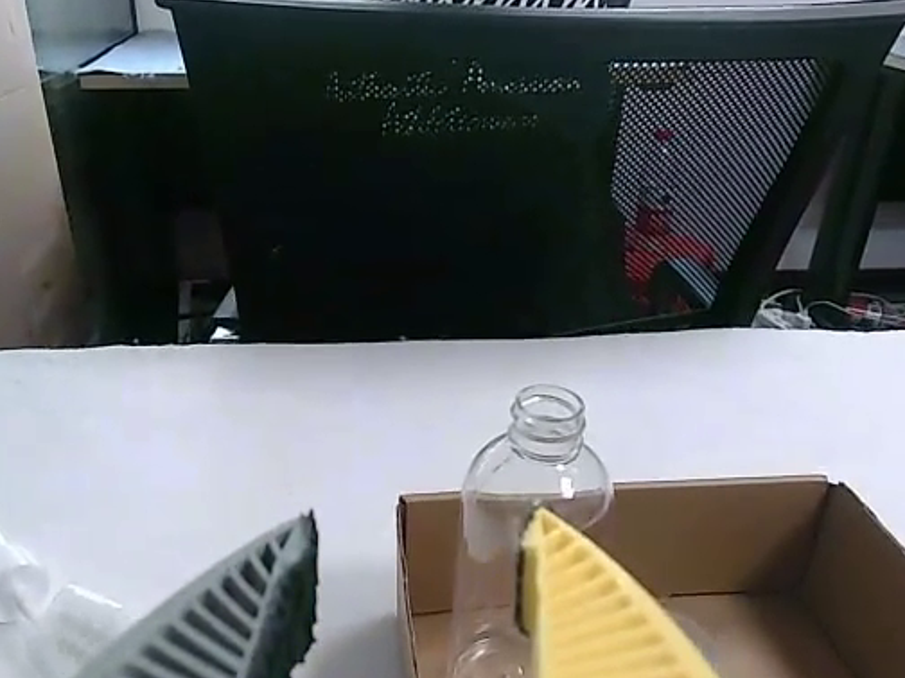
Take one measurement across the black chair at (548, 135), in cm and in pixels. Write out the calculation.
Physical size: about 52.2 cm
Opposite edges: (200, 135), (834, 135)
Size in pixels = 834 - 200 = 634 px
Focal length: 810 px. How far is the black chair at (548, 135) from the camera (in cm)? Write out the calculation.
Depth = focal length * physical size / size in pixels = 810 * 52.2 / 634 = 66.7 cm
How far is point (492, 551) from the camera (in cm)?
25.4
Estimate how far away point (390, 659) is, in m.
0.345
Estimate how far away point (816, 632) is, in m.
0.331
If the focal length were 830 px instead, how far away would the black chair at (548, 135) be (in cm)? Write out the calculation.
Depth = focal length * physical size / size in pixels = 830 * 52.2 / 634 = 68.3 cm
